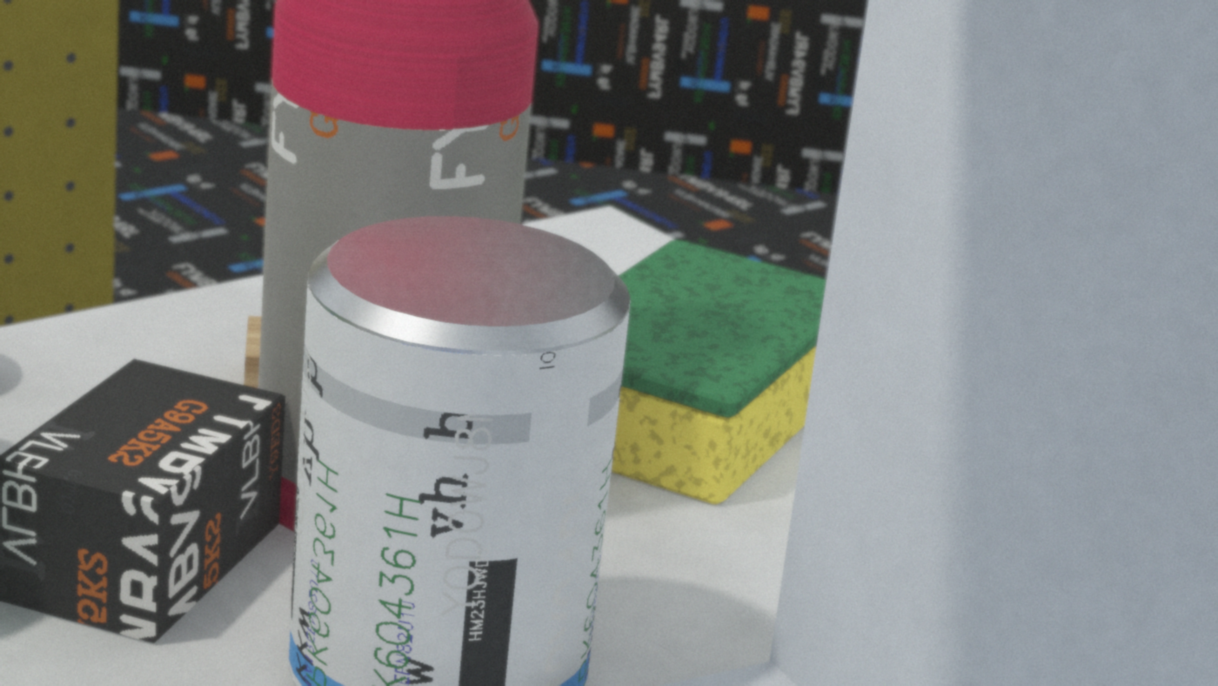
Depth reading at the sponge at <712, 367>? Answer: around 26.5 in
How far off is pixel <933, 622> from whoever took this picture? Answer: around 19.8 in
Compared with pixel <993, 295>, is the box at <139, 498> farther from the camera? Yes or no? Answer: yes
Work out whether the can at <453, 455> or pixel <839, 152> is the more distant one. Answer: pixel <839, 152>
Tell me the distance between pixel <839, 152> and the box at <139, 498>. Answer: around 104.0 in
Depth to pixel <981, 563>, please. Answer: around 19.1 in
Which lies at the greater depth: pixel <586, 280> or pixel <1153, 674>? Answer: pixel <586, 280>
